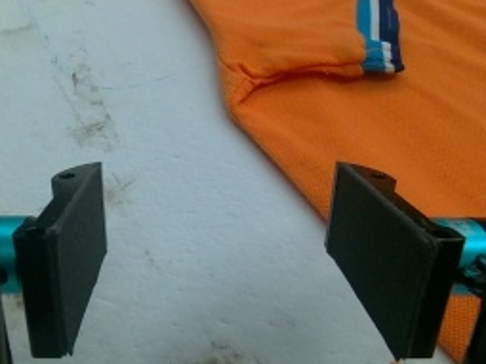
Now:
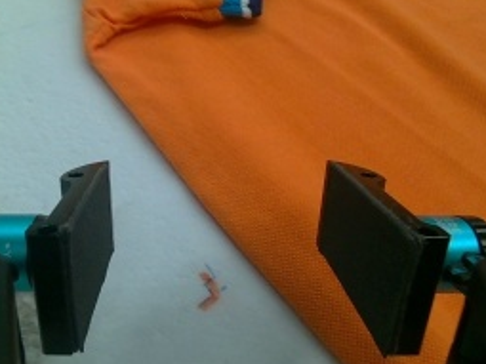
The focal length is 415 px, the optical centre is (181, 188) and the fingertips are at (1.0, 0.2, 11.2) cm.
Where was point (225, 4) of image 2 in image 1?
[368, 60]
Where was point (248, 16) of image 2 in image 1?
[391, 71]
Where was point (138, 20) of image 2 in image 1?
[276, 74]
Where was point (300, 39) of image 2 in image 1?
[447, 95]
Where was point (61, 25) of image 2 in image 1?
[196, 78]
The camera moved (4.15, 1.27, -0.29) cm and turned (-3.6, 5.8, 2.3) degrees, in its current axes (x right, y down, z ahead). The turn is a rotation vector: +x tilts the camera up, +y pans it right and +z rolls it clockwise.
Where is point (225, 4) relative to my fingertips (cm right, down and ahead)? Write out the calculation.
Match in image 1: (368, 60)
Lens distortion: small
With the camera's turn undone = (368, 60) rotated by (3.6, -5.8, -2.3) degrees = (317, 30)
Disparity in x = 317 - 225 = 92 px
Pixels from centre = 317 - 181 = 136 px
Depth = (focal length * move right - pixels from centre * move ahead) / disparity = (415 * 4.15 - 136 * (-0.29)) / 92 = (1722.25 - (-39.44)) / 92 = 1761.69 / 92 = 19.1 cm
Right of the camera = (x - centre x) * depth / focal length = (225 - 181) * 19.1 / 415 = 2.0 cm
Down from the camera = (y - centre y) * depth / focal length = (4 - 188) * 19.1 / 415 = -8.5 cm
Offset = (right, down, depth) - fingertips = (2.0, -8.5, 19.1) - (1.0, 0.2, 11.2) = (1.0, -8.7, 7.9) cm
Between the fingers? no
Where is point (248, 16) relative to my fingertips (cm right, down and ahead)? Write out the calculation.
Match in image 1: (391, 71)
Lens distortion: small
With the camera's turn undone = (391, 71) rotated by (3.6, -5.8, -2.3) degrees = (339, 41)
Disparity in x = 339 - 248 = 91 px
Pixels from centre = 339 - 181 = 158 px
Depth = (focal length * move right - pixels from centre * move ahead) / disparity = (415 * 4.15 - 158 * (-0.29)) / 91 = (1722.25 - (-45.82)) / 91 = 1768.07 / 91 = 19.4 cm
Right of the camera = (x - centre x) * depth / focal length = (248 - 181) * 19.4 / 415 = 3.1 cm
Down from the camera = (y - centre y) * depth / focal length = (16 - 188) * 19.4 / 415 = -8.0 cm
Offset = (right, down, depth) - fingertips = (3.1, -8.0, 19.4) - (1.0, 0.2, 11.2) = (2.1, -8.2, 8.2) cm
Between the fingers? no
